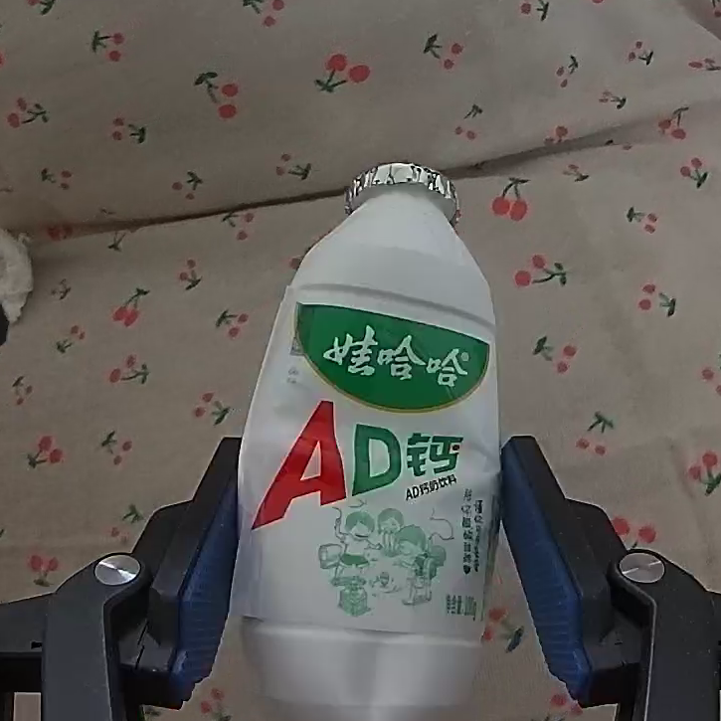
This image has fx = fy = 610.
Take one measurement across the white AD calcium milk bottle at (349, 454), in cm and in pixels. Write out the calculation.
True span ≈ 4.4 cm
Opposite edges: (241, 450), (498, 461)
Apparent span = √((498 − 241)² + (461 − 450)²) = 257 px
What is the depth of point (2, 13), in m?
0.17
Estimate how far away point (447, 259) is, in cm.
11.3
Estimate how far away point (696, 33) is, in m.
0.23
